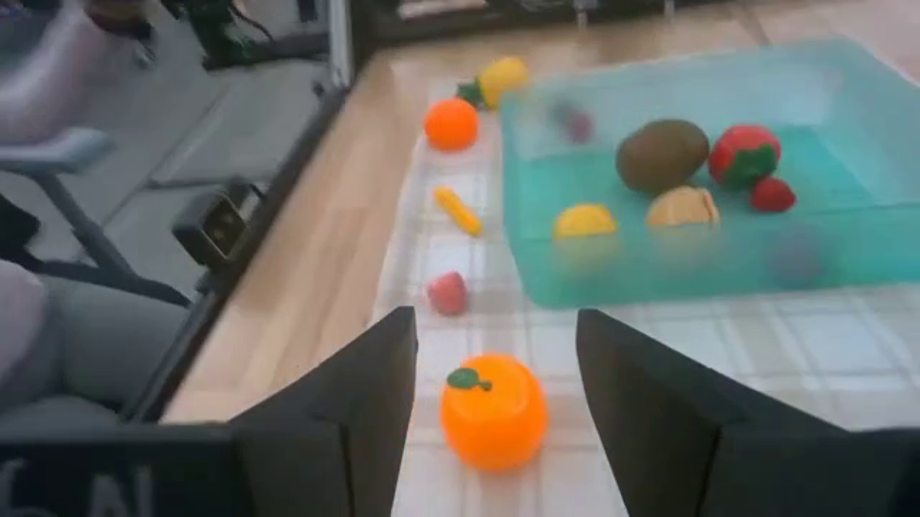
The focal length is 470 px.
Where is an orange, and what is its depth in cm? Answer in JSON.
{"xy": [493, 402], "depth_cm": 21.1}
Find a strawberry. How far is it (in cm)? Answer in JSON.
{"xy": [771, 194], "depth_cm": 30.8}
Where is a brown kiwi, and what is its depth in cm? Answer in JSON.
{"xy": [663, 152], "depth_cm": 32.3}
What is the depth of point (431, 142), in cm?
44.7
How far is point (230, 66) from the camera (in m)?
0.748
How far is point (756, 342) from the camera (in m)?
0.257
